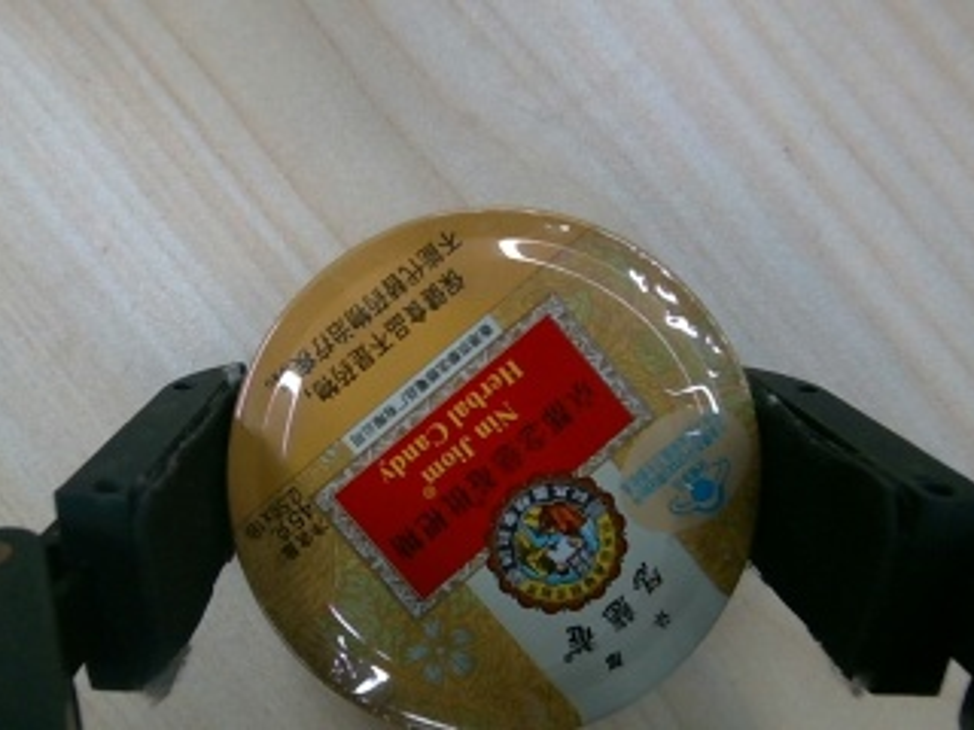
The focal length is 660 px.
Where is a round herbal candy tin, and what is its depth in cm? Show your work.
Pixel: (494, 466)
Edges: (232, 468), (756, 468)
Span in pixels = 756 − 232 = 524 px
Physical span ≈ 6.2 cm
Distance = focal length × physical span ÷ span in pixels = 660 × 6.2 ÷ 524 = 7.8 cm
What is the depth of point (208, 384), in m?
0.086
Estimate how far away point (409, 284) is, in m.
0.076
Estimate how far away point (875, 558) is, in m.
0.065
